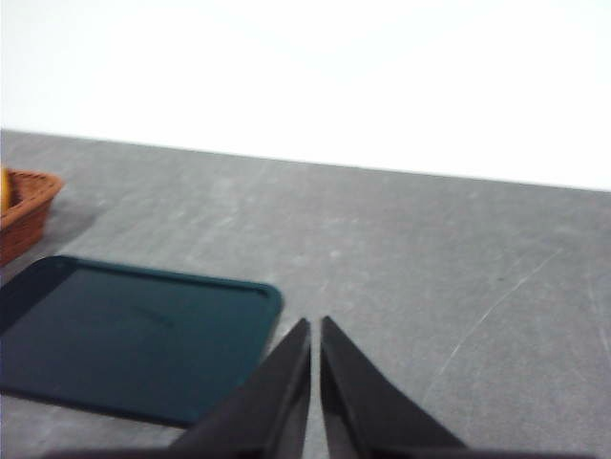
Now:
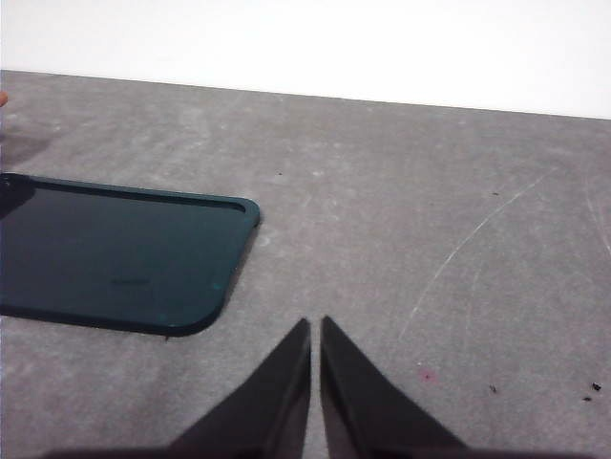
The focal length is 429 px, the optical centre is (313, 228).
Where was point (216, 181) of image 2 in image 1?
[242, 262]
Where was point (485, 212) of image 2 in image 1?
[490, 301]
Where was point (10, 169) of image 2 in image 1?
[61, 249]
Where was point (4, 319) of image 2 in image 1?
[58, 410]
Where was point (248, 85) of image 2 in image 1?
[273, 154]
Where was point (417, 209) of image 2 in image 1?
[426, 296]
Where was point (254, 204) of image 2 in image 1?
[275, 290]
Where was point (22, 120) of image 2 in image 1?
[70, 193]
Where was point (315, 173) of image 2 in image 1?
[333, 253]
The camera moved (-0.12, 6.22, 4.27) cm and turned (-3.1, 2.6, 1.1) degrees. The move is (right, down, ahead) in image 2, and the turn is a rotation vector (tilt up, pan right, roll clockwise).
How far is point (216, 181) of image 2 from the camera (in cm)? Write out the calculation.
Match in image 1: (242, 262)
Lens distortion: small
With the camera's turn undone = (242, 262) rotated by (3.1, -2.6, -1.1) degrees = (223, 240)
Shift in y = 240 - 181 = 59 px
Pixels from centre = 240 - 228 = 12 px
Depth = (focal length · move down - pixels from centre · move ahead) / shift = (429 · 6.22 - 12 · 4.27) / 59 = (2668.38 - 51.24) / 59 = 2617.14 / 59 = 44.4 cm
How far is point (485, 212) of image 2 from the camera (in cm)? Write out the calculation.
Match in image 1: (490, 301)
Lens distortion: small
With the camera's turn undone = (490, 301) rotated by (3.1, -2.6, -1.1) degrees = (468, 273)
Shift in y = 273 - 212 = 61 px
Pixels from centre = 273 - 228 = 45 px
Depth = (focal length · move down - pixels from centre · move ahead) / shift = (429 · 6.22 - 45 · 4.27) / 61 = (2668.38 - 192.15) / 61 = 2476.23 / 61 = 40.6 cm
